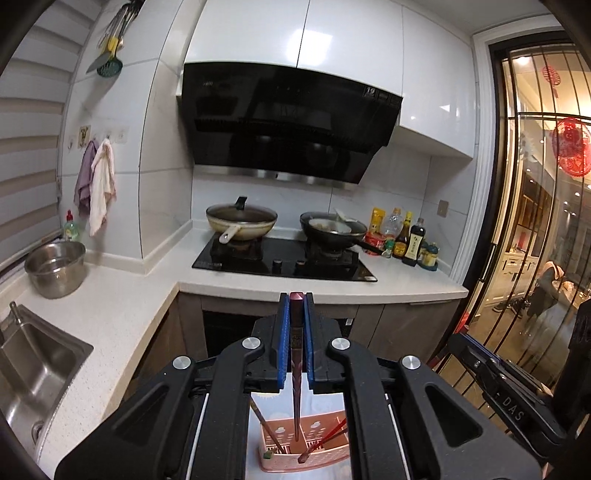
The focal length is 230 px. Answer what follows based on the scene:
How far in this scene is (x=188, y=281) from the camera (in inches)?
28.01

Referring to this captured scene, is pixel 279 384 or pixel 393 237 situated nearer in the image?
pixel 279 384

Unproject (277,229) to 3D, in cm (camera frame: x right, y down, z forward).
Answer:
(-10.3, -5.7, 128.9)

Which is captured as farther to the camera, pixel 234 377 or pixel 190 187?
pixel 190 187

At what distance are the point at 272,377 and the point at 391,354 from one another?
1.164m

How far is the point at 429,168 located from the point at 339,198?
686mm

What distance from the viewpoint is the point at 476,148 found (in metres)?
0.844

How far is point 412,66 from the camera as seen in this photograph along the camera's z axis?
0.707 meters

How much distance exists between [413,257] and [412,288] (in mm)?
296

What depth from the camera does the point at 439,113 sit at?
2.588ft

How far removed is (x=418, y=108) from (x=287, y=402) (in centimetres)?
115.2

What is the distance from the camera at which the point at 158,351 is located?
1.695 ft

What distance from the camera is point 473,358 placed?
0.373 ft

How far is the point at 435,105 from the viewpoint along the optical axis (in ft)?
2.544

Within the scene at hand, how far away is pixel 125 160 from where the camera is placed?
553 millimetres

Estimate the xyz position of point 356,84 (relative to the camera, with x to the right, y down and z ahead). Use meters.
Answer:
(0.234, -0.601, 0.708)

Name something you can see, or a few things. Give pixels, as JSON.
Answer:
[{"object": "stove", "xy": [284, 259]}, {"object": "dark red chopstick", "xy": [296, 388]}]

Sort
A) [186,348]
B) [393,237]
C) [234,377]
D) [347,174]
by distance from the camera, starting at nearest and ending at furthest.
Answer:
[234,377] → [186,348] → [347,174] → [393,237]
